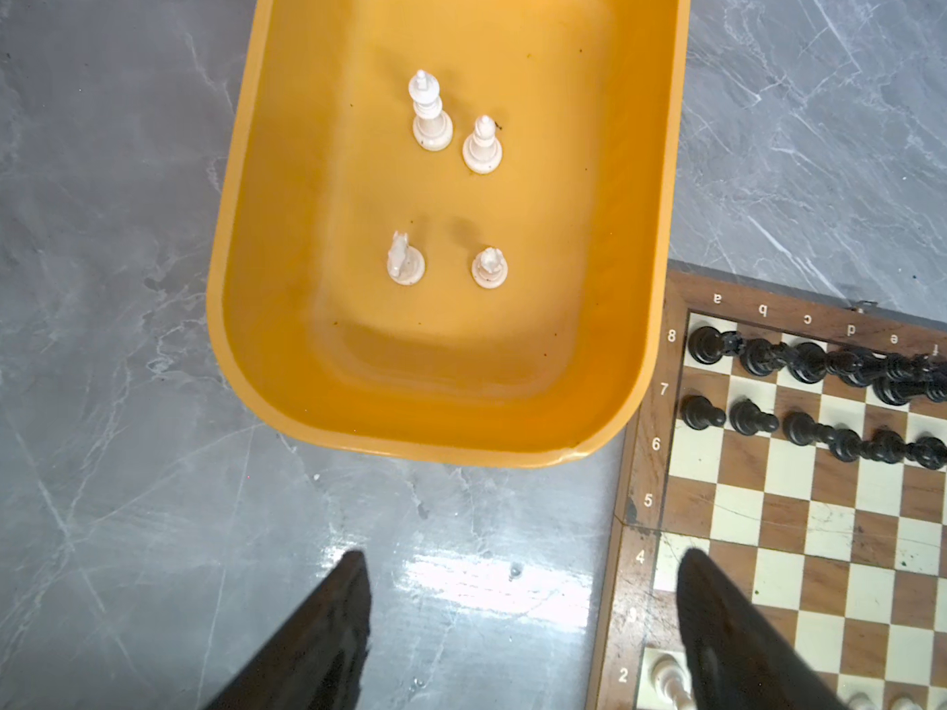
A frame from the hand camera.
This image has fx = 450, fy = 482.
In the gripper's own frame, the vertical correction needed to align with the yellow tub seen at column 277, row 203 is 4cm up.
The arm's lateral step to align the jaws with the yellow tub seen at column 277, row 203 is 10cm to the left.
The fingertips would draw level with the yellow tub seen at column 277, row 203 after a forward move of 13cm.
